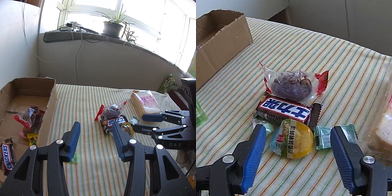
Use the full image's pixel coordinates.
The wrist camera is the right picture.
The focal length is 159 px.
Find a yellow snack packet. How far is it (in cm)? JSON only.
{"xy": [295, 140], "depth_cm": 15.3}
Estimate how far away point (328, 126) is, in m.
0.174
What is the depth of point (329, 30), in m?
0.650
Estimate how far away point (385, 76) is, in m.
0.203
